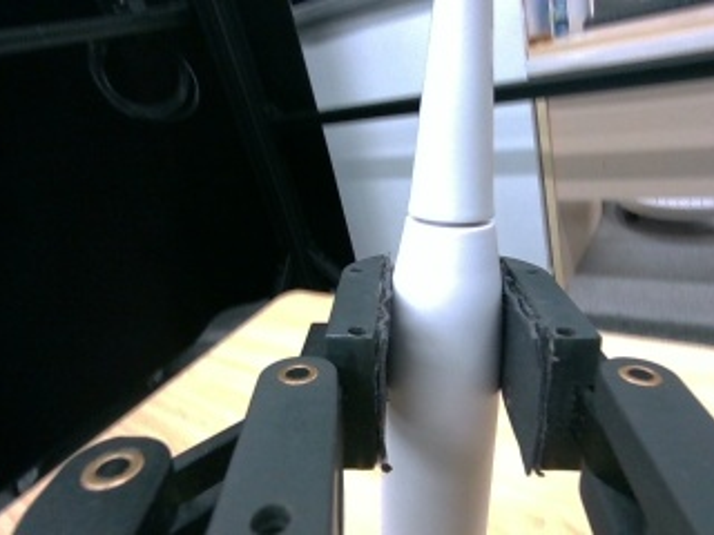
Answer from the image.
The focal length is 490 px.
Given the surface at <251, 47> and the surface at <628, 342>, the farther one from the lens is the surface at <251, 47>.
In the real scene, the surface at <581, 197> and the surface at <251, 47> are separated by 95 centimetres, point to point.
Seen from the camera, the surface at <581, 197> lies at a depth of 122 centimetres.
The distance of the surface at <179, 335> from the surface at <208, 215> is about 32 centimetres.
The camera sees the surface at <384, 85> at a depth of 128 centimetres.
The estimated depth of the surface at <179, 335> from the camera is 126 centimetres.
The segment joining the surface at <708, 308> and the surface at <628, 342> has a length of 109 centimetres.
